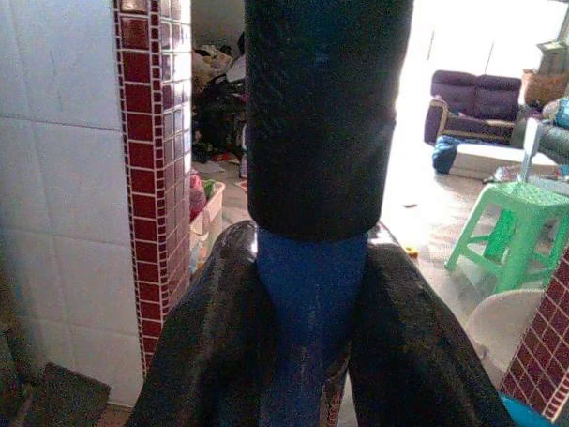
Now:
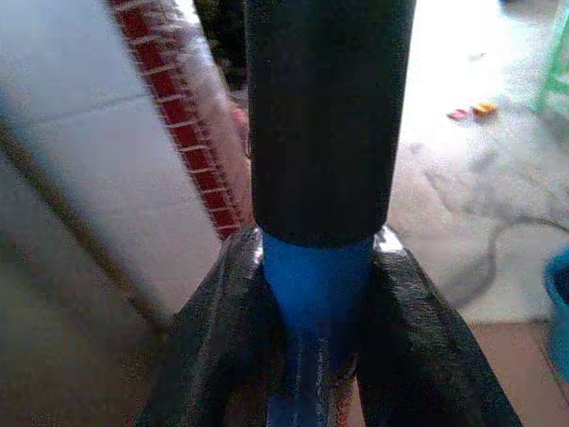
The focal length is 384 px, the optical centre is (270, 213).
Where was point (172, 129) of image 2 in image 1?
[129, 170]
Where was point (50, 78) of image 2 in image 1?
[28, 82]
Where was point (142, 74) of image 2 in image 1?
[122, 111]
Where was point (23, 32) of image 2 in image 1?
[22, 35]
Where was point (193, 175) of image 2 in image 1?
[133, 220]
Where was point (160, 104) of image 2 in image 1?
[127, 143]
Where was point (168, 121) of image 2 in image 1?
[128, 161]
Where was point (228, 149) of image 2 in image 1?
[176, 207]
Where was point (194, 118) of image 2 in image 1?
[155, 167]
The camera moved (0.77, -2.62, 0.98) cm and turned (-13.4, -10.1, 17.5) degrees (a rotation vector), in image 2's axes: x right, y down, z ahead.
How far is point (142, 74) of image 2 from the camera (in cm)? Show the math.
In image 1: (122, 111)
Lens distortion: small
Without the rotation = (122, 111) rotated by (13.4, 10.1, -17.5) degrees = (149, 60)
Disparity in y = 60 − 74 = -14 px
Pixels from centre = 60 − 213 = -153 px
Depth = (focal length × move down − pixels from centre × move ahead) / disparity = (384 × (-2.62) − (-153) × 0.98) / (-14) = (-1006.08 − (-149.94)) / (-14) = -856.14 / (-14) = 61.2 cm
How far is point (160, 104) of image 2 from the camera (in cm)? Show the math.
In image 1: (127, 143)
Lens distortion: small
Without the rotation = (127, 143) rotated by (13.4, 10.1, -17.5) degrees = (166, 90)
Disparity in y = 90 − 104 = -14 px
Pixels from centre = 90 − 213 = -123 px
Depth = (focal length × move down − pixels from centre × move ahead) / disparity = (384 × (-2.62) − (-123) × 0.98) / (-14) = (-1006.08 − (-120.54)) / (-14) = -885.54 / (-14) = 63.3 cm
